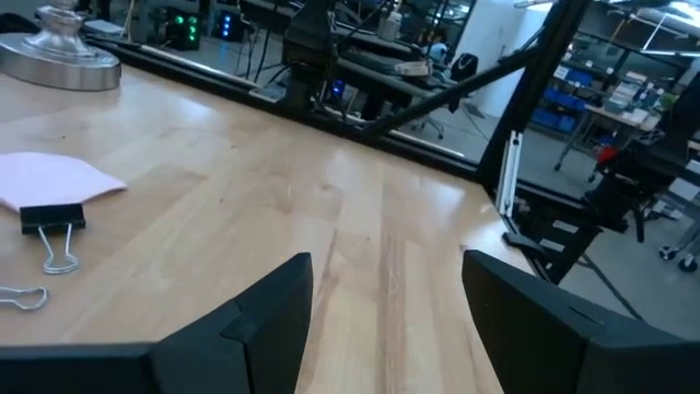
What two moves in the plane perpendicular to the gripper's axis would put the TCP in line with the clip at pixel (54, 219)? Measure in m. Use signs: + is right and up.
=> -0.209, -0.036
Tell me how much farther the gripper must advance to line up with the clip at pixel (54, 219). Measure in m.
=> 0.117
